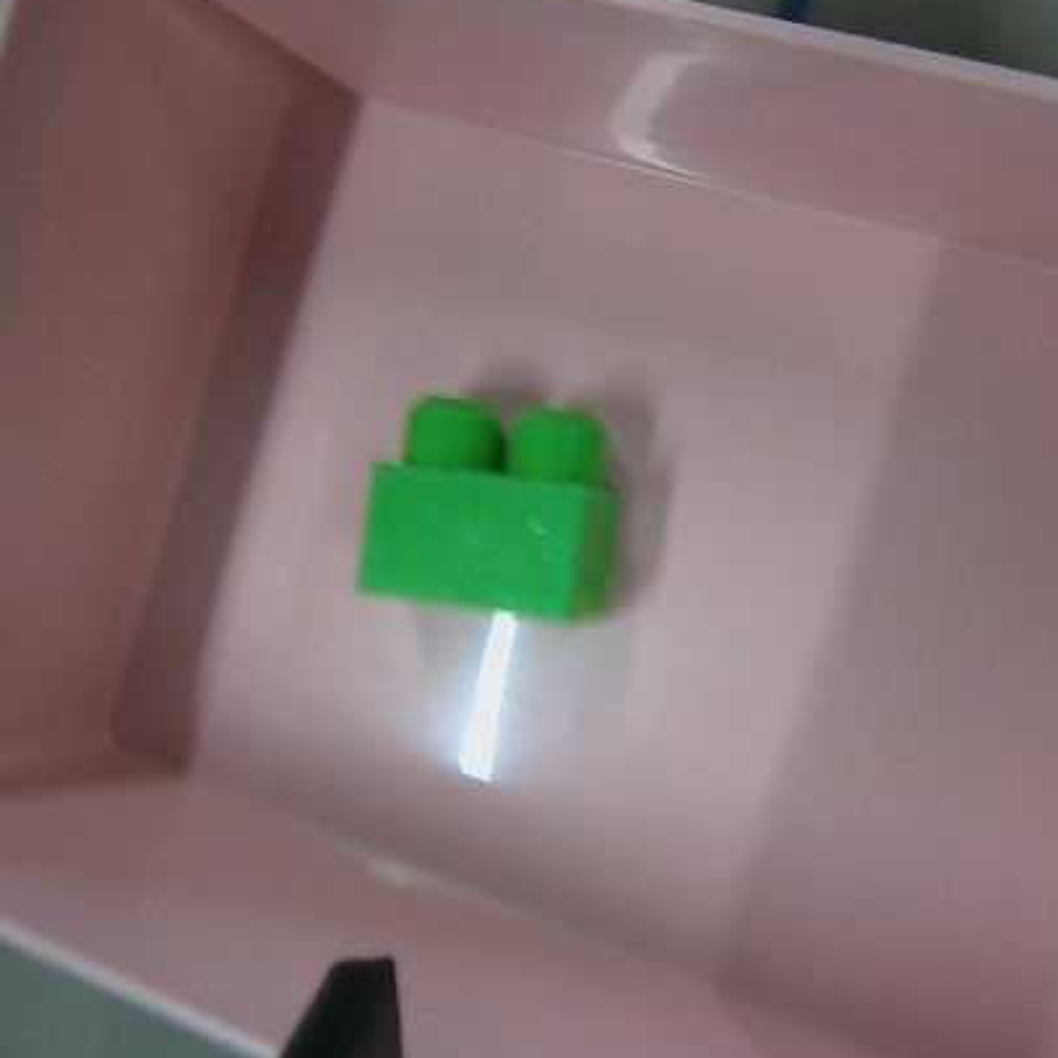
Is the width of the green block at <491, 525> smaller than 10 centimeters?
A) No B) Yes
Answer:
B
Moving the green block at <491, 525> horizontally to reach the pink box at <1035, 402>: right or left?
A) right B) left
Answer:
A
